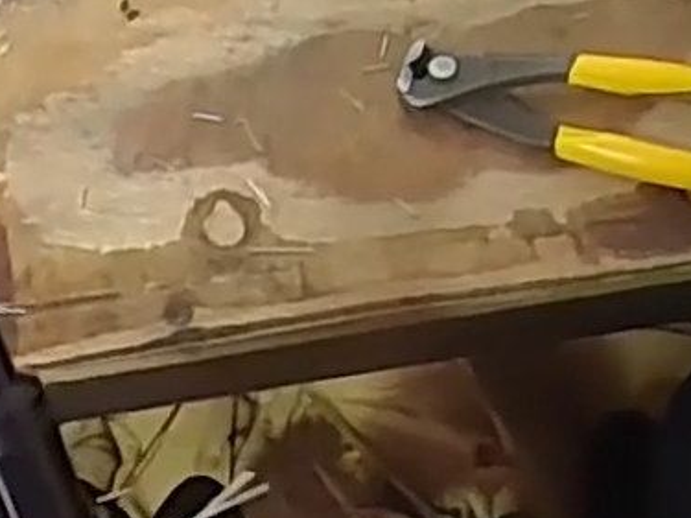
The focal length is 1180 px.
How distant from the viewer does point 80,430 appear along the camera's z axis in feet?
3.66

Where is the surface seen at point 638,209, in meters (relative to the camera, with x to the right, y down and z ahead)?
(0.100, -0.017, 0.399)

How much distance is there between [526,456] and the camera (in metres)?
0.93

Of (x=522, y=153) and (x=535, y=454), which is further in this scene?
(x=535, y=454)

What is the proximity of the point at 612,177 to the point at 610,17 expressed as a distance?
0.226ft

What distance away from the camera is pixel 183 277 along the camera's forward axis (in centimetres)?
40.4

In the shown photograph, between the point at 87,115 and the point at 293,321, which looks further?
the point at 87,115

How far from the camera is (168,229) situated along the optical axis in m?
0.41

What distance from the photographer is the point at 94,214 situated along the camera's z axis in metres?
0.42

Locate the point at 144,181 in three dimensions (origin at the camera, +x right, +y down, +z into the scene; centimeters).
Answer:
(-7.0, -2.7, 42.4)

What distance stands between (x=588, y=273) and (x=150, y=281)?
0.15 meters

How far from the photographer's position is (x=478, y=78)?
416 mm

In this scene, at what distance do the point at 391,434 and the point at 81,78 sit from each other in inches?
25.65

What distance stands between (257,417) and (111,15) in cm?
71.0

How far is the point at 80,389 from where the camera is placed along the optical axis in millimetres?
407

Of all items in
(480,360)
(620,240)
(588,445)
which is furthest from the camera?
(480,360)

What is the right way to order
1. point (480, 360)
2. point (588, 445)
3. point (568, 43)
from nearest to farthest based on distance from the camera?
1. point (568, 43)
2. point (588, 445)
3. point (480, 360)

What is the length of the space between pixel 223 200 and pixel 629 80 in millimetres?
148

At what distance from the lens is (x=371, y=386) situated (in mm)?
1054

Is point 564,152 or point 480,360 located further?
point 480,360

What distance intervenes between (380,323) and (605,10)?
0.484ft

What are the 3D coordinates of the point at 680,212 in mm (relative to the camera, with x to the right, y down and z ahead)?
(114, -16, 397)

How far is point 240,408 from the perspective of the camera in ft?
3.67
